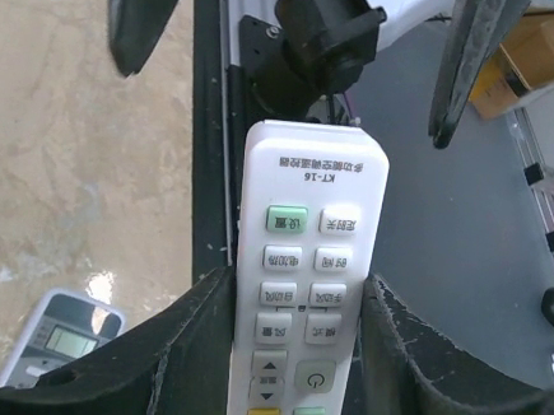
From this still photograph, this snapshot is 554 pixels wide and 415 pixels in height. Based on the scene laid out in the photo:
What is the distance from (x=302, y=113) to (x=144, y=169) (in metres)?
0.167

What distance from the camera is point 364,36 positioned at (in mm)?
386

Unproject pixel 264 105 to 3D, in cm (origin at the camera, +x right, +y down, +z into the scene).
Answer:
(-1.2, -9.9, 48.3)

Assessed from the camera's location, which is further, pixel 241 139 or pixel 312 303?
pixel 241 139

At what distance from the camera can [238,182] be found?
45.0cm

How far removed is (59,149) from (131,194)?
0.195 feet

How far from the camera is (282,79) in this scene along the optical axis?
0.458 metres

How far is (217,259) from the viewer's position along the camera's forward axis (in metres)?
0.407

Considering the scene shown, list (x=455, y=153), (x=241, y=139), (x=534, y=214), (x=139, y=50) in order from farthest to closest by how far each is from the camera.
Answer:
(x=534, y=214) → (x=455, y=153) → (x=241, y=139) → (x=139, y=50)

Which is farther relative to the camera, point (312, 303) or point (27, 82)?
point (27, 82)

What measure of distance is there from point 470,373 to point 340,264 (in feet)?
0.198

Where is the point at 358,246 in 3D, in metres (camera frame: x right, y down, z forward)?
(0.022, 0.010, 0.130)

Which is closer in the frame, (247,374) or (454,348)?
(454,348)

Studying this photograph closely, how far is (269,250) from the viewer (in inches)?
5.04

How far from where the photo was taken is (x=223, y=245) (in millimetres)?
416

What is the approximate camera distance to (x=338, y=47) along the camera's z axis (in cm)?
38.7

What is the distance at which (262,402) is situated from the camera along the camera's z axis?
15.1 centimetres

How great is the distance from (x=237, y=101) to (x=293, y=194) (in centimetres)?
37.5

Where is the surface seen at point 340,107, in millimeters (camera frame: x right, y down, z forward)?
(72, -113, 555)

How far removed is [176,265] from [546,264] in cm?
55.0

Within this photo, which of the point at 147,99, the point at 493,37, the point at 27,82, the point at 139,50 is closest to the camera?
the point at 493,37

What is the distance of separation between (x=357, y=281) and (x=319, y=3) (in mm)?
317

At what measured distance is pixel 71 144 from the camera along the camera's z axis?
1.251ft
